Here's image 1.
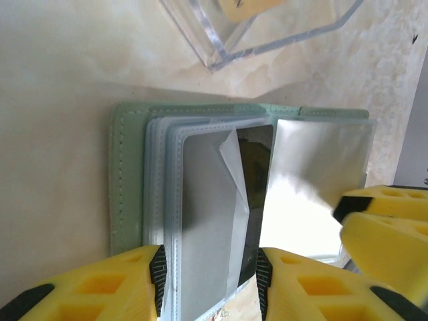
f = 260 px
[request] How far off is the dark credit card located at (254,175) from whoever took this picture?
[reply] about 12.0cm
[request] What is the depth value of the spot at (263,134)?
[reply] about 11.7cm
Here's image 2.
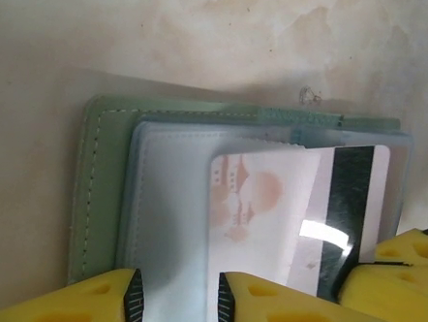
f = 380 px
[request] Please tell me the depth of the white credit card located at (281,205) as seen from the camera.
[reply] about 11.7cm
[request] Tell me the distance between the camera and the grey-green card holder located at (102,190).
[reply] about 8.8cm
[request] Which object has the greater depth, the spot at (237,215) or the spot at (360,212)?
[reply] the spot at (360,212)
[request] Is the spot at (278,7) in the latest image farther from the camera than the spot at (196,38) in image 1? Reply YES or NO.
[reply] YES
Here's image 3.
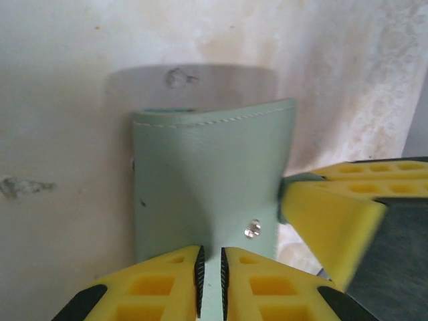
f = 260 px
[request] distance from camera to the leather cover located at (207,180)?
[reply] about 8.3cm
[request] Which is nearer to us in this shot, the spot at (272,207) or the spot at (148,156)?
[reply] the spot at (148,156)
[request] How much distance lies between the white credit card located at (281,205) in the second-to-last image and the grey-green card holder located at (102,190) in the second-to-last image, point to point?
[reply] about 5.5cm
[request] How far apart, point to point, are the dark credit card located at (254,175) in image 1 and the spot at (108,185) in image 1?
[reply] about 6.3cm
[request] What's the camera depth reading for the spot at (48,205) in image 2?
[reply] about 8.5cm
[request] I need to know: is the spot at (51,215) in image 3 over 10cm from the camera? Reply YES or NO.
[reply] NO
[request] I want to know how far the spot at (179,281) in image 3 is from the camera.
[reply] about 6.6cm
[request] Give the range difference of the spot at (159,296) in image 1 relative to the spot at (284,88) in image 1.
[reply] about -6.4cm
